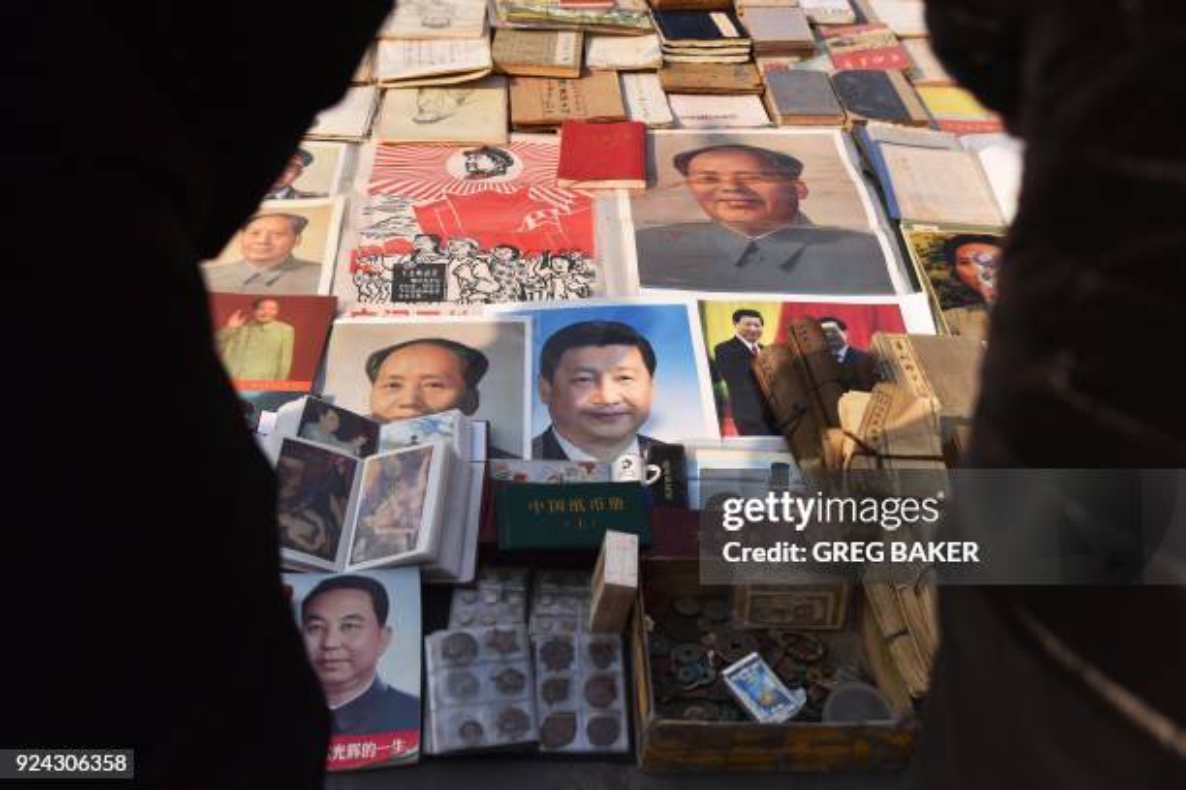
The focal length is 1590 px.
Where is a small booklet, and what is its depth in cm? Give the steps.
Position in the image: (371, 663)
Edge pixels: (349, 574), (382, 767)
Size in pixels = √((382 − 349)² + (767 − 574)²) = 196 px
Real size ≈ 25.2 cm
Distance from the camera = focal length × real size / size in pixels = 1590 × 25.2 / 196 = 204.4 cm
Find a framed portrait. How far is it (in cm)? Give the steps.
Position in the image: (756, 215)
Edge pixels: (617, 204), (888, 235)
Size in pixels = √((888 − 617)² + (235 − 204)²) = 273 px
Real size ≈ 48.3 cm
Distance from the camera = focal length × real size / size in pixels = 1590 × 48.3 / 273 = 281.3 cm
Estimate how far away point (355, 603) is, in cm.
207.5
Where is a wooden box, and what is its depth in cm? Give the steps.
Position in the image: (768, 736)
Edge pixels: (636, 682), (915, 732)
Size in pixels = √((915 − 636)² + (732 − 682)²) = 283 px
Real size ≈ 34.9 cm
Distance from the camera = focal length × real size / size in pixels = 1590 × 34.9 / 283 = 196.1 cm
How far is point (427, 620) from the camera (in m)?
2.12
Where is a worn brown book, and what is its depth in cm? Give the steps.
Position in the image: (803, 392)
Edge pixels: (791, 322), (816, 469)
Size in pixels = √((816 − 791)² + (469 − 322)²) = 149 px
Real size ≈ 21.8 cm
Distance from the camera = focal length × real size / size in pixels = 1590 × 21.8 / 149 = 232.6 cm
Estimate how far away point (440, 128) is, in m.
3.00
